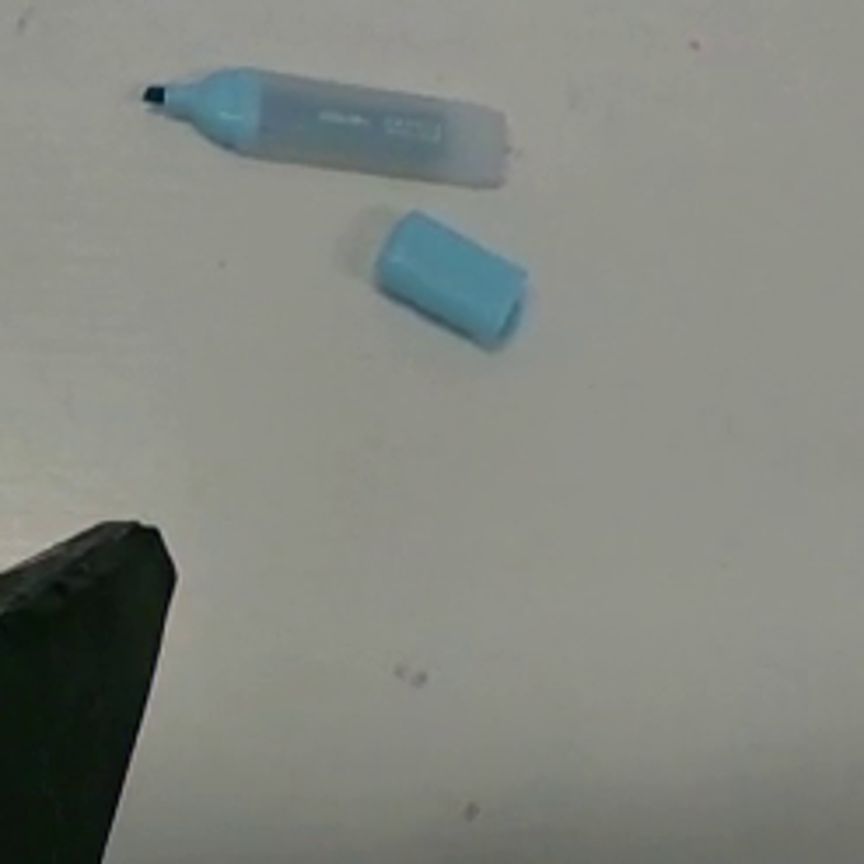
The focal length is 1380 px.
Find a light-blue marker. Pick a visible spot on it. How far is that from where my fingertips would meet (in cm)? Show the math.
Where the fingertips would meet: at (528, 569), depth: about 14.9 cm
Light-blue marker: at (292, 120), depth: about 39.0 cm
Ahead = object depth - fingertip depth = 39.0 - 14.9 = 24.1 cm
Right of the fingertips: about -7.7 cm
Down from the fingertips: about -10.0 cm
Total distance = sqrt(ahead^2 + right^2 + down^2) = sqrt(24.1^2 + (-7.7)^2 + (-10.0)^2) = 27.2 cm
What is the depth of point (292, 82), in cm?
39.3
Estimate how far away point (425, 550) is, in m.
0.386
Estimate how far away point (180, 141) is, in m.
0.389
